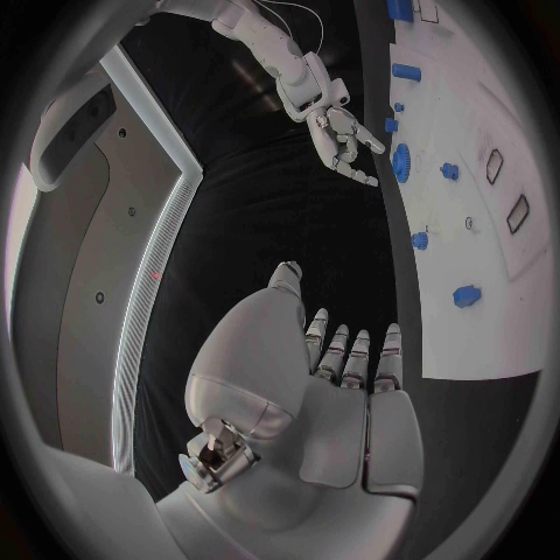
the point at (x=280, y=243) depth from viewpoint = 0.757 m
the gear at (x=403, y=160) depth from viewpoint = 0.195 m
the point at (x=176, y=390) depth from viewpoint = 0.713 m
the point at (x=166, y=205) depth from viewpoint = 1.097 m
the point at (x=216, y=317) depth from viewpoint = 0.758 m
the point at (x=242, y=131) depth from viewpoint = 1.103 m
